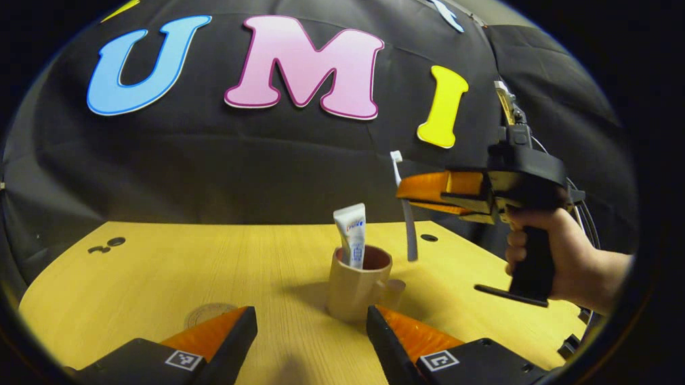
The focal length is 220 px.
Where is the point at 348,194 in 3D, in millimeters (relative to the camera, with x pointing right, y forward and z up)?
(17, 577, -6)

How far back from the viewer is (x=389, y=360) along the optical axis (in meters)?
0.079

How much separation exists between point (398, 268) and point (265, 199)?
36.0 centimetres

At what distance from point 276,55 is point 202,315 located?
1.848ft

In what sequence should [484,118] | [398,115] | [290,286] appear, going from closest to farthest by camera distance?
[290,286]
[398,115]
[484,118]

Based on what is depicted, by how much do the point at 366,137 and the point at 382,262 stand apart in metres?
0.369

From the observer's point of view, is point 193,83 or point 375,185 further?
point 375,185

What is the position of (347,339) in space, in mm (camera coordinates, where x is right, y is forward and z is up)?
(13, 203, -197)

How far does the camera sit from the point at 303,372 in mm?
142

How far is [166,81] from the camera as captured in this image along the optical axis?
286 millimetres

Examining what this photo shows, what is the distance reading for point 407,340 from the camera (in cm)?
8.9

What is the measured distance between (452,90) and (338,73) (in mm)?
387

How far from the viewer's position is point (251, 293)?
0.860 ft

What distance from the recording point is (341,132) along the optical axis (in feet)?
1.658

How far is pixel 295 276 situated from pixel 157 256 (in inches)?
10.66

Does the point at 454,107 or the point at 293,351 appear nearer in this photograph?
the point at 293,351

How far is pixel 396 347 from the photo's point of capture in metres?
0.082

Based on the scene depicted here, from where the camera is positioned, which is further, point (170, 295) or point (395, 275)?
point (395, 275)

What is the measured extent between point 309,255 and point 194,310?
26.0cm

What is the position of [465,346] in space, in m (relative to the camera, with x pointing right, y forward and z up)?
(0.065, 0.067, -0.080)

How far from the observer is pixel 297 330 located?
207mm

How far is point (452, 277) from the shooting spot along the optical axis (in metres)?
0.399

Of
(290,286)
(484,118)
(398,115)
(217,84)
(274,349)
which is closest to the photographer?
(274,349)
